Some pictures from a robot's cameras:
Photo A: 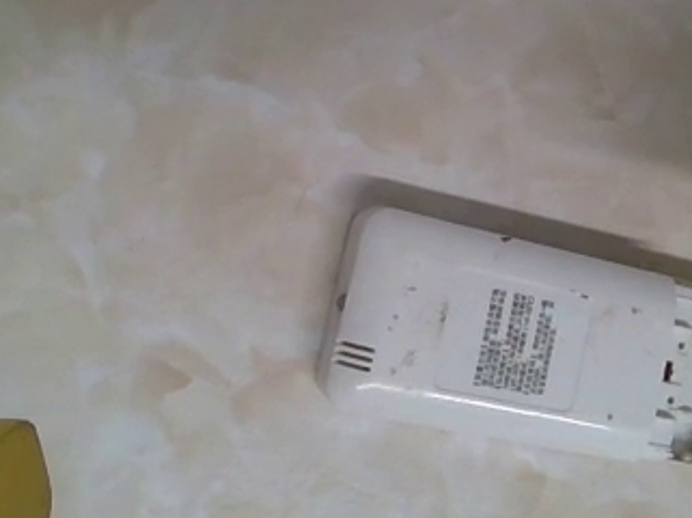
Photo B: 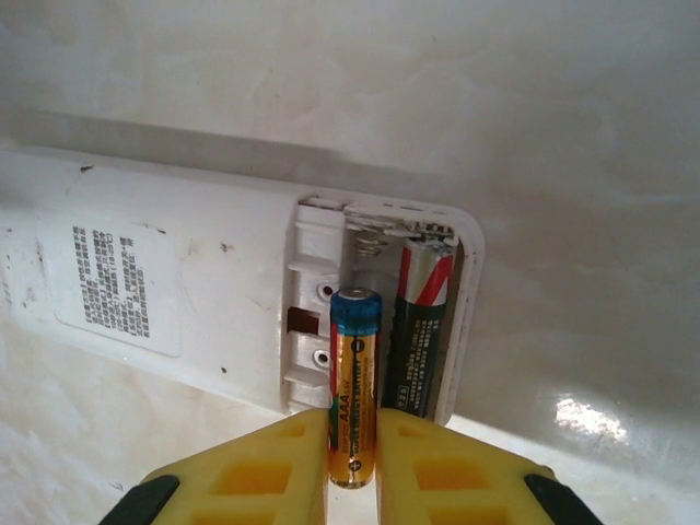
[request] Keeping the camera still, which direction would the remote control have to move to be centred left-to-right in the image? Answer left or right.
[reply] right
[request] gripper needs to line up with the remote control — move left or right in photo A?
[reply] right
